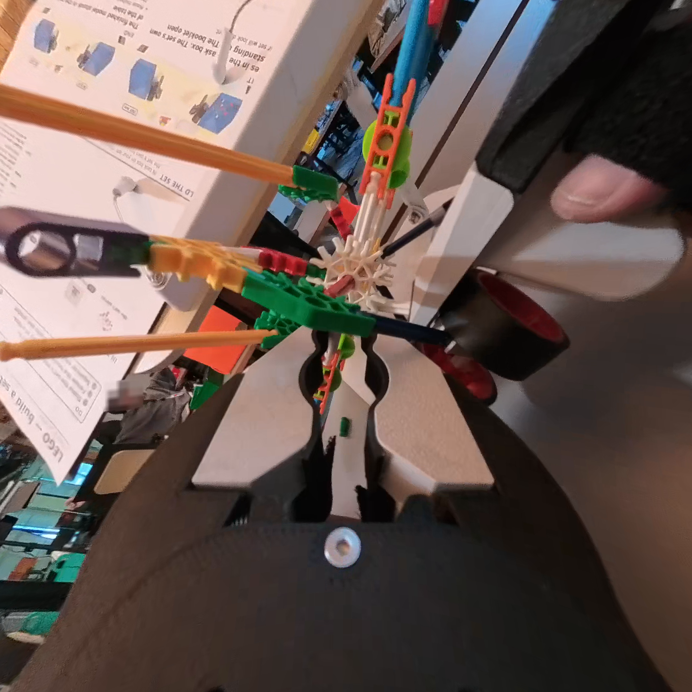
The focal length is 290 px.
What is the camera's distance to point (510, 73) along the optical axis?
310 millimetres

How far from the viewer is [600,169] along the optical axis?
0.072 metres

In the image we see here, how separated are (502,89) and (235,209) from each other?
1.099 ft

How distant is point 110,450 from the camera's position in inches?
65.26

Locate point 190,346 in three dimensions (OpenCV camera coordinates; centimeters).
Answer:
(-5.9, 0.0, 11.1)

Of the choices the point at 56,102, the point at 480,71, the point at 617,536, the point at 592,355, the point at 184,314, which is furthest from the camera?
the point at 480,71

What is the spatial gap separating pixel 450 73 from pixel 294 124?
0.462 m

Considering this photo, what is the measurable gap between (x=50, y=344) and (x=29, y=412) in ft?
0.608

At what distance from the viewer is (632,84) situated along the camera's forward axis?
0.211ft

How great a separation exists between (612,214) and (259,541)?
110 mm

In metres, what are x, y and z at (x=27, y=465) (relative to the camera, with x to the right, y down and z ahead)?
(-4.101, 1.540, 3.743)

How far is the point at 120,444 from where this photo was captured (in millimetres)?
1673

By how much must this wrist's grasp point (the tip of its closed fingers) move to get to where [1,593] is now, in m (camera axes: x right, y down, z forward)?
(-0.699, 0.519, 0.438)

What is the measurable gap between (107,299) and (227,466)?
193mm

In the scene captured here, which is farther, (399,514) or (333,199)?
(333,199)

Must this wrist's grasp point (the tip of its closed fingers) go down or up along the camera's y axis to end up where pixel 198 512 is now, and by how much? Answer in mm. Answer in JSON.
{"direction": "down", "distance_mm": 49}

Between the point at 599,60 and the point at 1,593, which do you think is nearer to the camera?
the point at 599,60

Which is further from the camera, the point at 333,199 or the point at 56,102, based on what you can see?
the point at 333,199

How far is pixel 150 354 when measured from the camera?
7.16 inches

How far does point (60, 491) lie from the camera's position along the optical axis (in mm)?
3618

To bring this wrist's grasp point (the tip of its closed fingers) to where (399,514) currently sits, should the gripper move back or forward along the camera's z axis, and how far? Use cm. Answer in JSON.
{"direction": "back", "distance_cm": 9.5}

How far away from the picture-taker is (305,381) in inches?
3.72

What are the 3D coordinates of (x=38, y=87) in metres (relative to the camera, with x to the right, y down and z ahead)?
(-0.249, -0.210, 0.235)

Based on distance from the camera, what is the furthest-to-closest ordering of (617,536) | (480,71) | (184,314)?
(480,71), (184,314), (617,536)

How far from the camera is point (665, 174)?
0.218 feet

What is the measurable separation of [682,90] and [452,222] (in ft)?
0.164

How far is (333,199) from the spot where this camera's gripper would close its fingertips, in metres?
0.056
